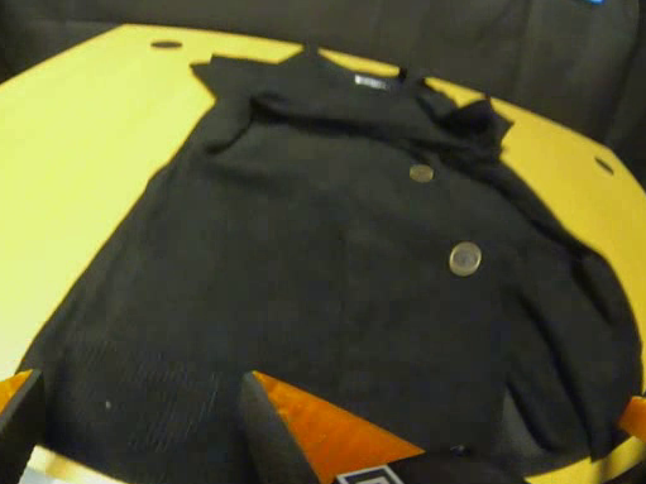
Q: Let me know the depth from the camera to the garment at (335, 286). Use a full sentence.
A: The estimated depth of the garment at (335, 286) from the camera is 23.2 centimeters.
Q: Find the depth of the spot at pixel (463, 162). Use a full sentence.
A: The spot at pixel (463, 162) lies at roughly 37.5 centimeters from the camera.
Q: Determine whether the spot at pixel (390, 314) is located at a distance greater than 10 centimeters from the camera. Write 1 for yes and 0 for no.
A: 1
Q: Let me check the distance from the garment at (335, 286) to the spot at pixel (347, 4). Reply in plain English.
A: Straight-line distance, the garment at (335, 286) to the spot at pixel (347, 4): 66.0 centimeters.
